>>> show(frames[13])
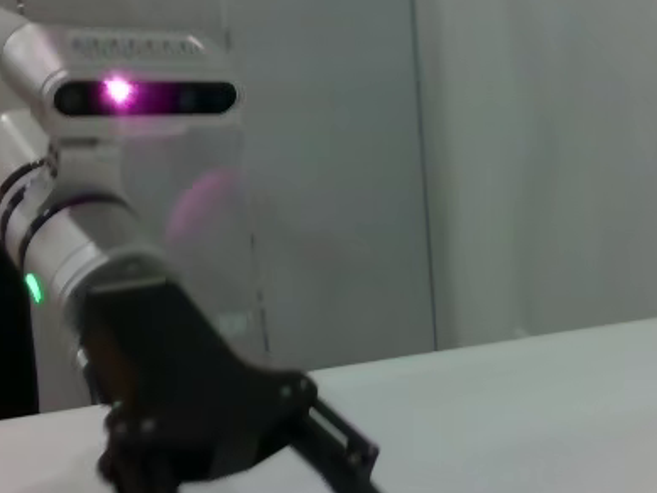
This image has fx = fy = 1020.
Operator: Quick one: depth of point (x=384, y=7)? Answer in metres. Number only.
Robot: 2.12
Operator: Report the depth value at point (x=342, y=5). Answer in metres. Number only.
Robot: 2.11
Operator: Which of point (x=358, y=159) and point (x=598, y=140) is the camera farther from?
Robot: point (x=358, y=159)
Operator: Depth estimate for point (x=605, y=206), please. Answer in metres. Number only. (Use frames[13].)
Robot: 1.27
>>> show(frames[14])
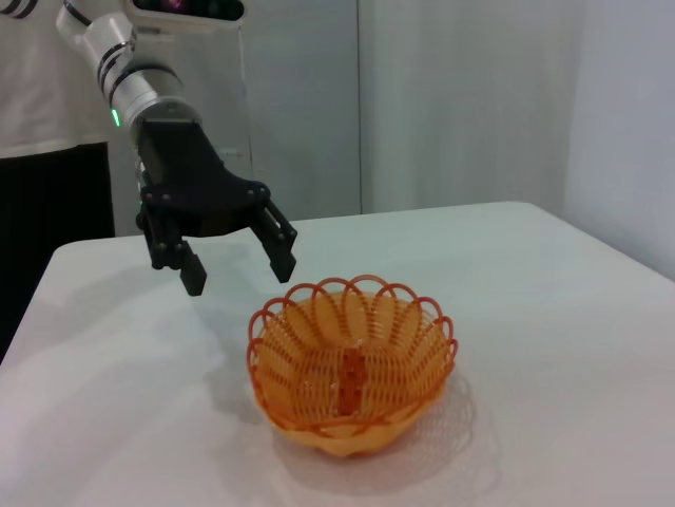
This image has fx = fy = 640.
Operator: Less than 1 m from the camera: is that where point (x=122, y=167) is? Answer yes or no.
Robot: No
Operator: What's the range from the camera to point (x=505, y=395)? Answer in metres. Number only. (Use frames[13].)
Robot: 0.72
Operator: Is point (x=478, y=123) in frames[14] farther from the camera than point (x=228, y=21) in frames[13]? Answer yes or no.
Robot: No
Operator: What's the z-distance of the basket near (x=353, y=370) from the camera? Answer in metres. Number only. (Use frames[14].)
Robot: 0.47
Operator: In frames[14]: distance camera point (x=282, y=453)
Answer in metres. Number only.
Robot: 0.41
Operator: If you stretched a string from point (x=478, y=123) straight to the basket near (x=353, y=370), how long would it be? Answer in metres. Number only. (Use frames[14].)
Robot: 0.97
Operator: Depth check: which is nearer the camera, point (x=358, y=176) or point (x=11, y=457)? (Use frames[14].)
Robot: point (x=11, y=457)
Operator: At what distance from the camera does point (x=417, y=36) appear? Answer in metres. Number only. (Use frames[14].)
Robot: 1.60
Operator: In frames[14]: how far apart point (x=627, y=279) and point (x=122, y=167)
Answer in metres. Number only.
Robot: 1.67
